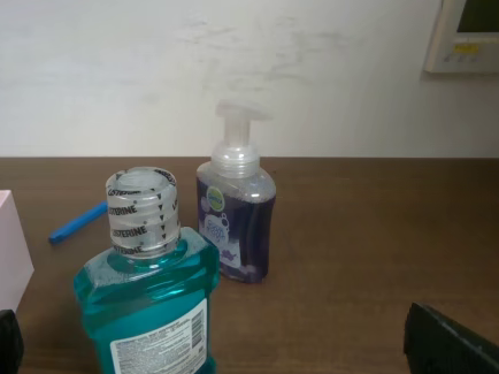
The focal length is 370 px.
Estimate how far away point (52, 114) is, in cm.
59.9
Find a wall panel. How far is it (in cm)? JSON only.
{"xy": [493, 30], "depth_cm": 51.7}
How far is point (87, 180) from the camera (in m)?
0.546
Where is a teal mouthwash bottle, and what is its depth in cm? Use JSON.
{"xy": [145, 299], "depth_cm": 17.5}
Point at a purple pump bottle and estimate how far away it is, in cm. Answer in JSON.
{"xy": [236, 207], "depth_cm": 32.1}
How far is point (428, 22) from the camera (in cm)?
52.1
